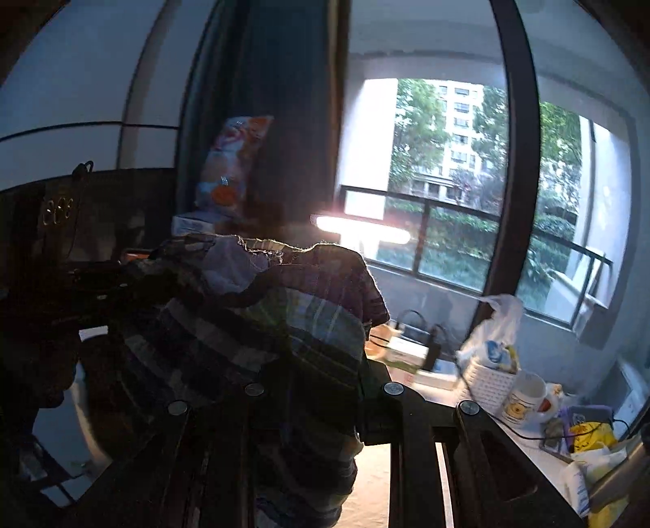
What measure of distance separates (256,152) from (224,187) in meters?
0.133

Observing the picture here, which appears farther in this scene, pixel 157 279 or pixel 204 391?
pixel 157 279

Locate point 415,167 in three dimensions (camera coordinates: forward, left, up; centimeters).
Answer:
(52.9, -22.2, 26.6)

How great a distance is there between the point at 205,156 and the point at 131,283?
2.049ft

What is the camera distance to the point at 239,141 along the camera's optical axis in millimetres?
585

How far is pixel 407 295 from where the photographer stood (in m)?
0.569

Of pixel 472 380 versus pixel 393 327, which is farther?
pixel 393 327

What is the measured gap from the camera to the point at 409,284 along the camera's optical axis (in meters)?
0.565

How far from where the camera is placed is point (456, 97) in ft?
1.389

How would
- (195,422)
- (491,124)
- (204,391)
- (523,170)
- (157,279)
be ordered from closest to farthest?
(195,422), (204,391), (157,279), (523,170), (491,124)

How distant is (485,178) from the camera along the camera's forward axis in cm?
44.8

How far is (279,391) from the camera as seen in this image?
78 millimetres

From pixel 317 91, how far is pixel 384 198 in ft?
1.023

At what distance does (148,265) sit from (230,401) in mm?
157

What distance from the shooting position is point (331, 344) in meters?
0.100

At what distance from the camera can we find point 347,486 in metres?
0.078

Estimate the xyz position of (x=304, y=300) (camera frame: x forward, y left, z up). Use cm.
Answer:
(11.2, 0.8, -1.0)

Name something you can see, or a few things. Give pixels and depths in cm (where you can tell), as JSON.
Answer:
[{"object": "window", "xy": [447, 183]}, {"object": "pants", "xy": [264, 317], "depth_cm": 11.5}, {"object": "mug", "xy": [524, 398]}, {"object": "white basket", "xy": [488, 382], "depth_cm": 33.3}]
